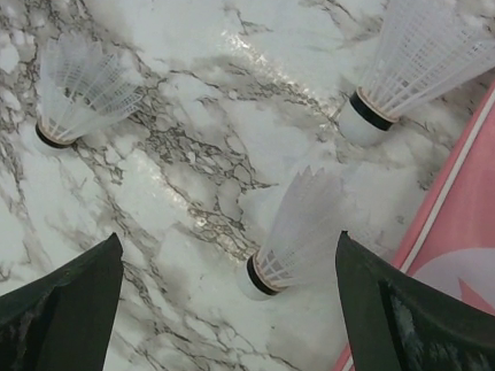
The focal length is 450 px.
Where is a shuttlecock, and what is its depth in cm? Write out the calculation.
Position in the image: (292, 233)
Opposite edges: (276, 294), (342, 178)
Apparent size = √((342 − 276)² + (294 − 178)²) = 133 px
Physical size ≈ 7.4 cm
Depth = focal length × physical size / apparent size = 450 × 7.4 / 133 = 25.0 cm
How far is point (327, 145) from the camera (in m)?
0.256
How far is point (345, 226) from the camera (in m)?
0.253
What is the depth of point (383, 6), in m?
0.241
